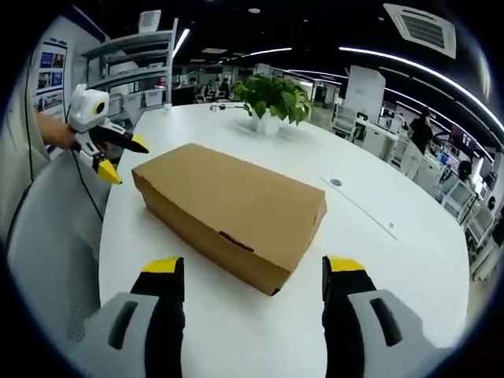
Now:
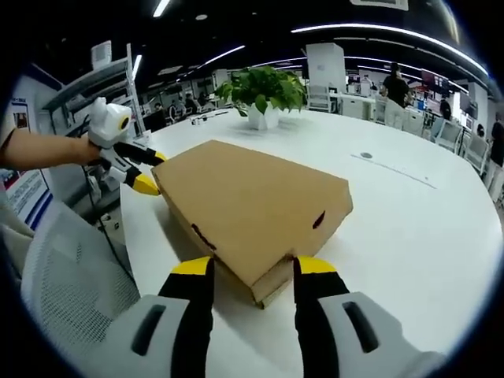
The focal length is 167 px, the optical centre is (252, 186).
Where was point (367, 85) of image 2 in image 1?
[398, 122]
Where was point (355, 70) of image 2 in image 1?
[393, 104]
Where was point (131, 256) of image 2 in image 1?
[111, 195]
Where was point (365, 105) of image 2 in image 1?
[388, 141]
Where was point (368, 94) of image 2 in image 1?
[396, 131]
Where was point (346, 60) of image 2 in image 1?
[386, 92]
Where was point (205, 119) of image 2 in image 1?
[222, 108]
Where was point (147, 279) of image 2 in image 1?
[112, 211]
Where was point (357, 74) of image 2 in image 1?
[393, 109]
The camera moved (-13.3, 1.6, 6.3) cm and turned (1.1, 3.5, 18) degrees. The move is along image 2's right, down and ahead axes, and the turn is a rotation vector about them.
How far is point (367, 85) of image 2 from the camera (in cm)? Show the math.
Match in image 1: (398, 122)
Lens distortion: too large to triangulate
Depth by eye ~ 345.7 cm
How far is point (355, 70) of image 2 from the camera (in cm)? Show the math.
Match in image 1: (393, 104)
Lens distortion: too large to triangulate
Depth by eye ~ 402.9 cm
